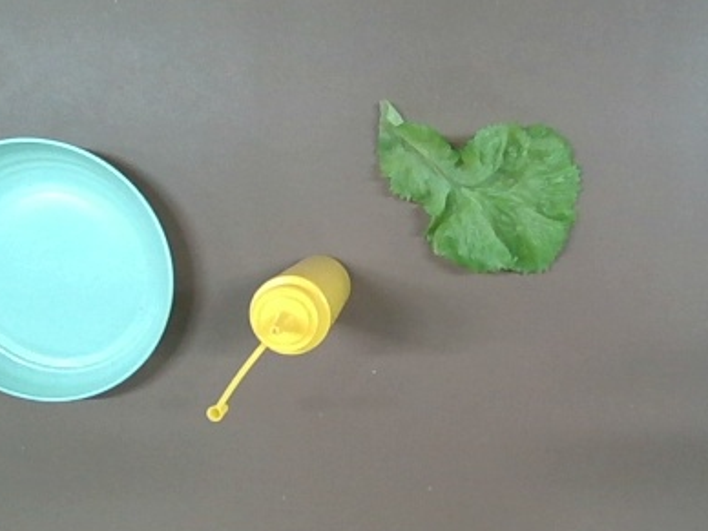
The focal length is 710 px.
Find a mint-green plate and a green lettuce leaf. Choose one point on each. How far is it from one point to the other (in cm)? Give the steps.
Mint-green plate: at (37, 254), depth ~ 54.2 cm
Green lettuce leaf: at (499, 197), depth ~ 53.1 cm
Difference in the image plane ~ 35.8 cm
Depth difference = 54.2 - 53.1 = 1.1 cm
Straight-line distance = sqrt(difference in the image plane**2 + depth difference**2) = sqrt(35.8**2 + 1.1**2) = 35.8 cm
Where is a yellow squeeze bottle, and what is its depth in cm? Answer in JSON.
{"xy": [296, 307], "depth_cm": 40.0}
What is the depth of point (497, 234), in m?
0.53
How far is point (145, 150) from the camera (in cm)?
53.1
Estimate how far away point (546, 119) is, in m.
0.53
